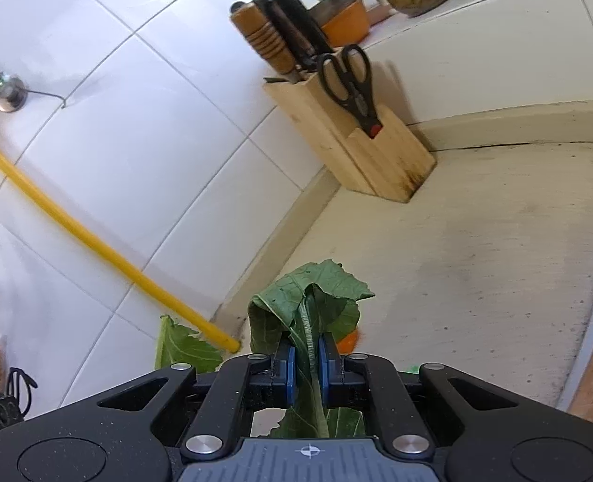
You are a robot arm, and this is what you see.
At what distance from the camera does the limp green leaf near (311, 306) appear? 5.4in
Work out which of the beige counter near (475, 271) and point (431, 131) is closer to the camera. the beige counter near (475, 271)
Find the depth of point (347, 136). 15.7in
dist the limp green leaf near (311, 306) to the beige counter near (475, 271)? 8.5in
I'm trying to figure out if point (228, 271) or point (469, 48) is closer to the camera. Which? point (469, 48)
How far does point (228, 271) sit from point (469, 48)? 17.5in
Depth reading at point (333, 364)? 3.9in
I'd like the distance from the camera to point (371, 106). 15.1in
